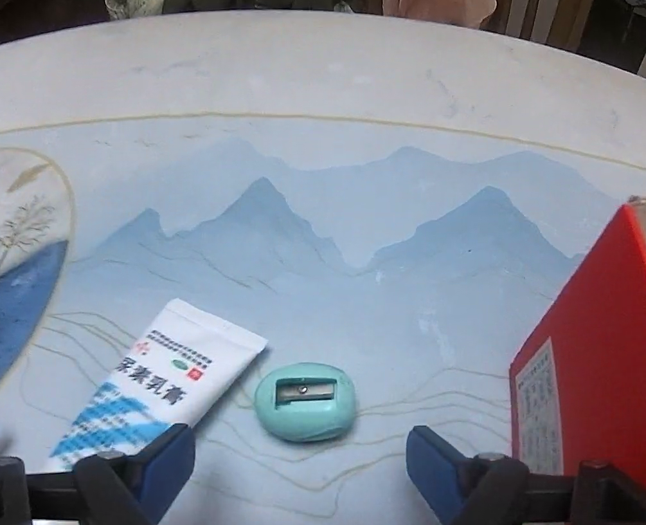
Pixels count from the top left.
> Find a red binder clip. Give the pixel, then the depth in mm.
no red binder clip in this image
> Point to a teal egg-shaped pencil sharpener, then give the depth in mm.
[305, 403], 177mm
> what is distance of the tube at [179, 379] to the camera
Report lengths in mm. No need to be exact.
181mm
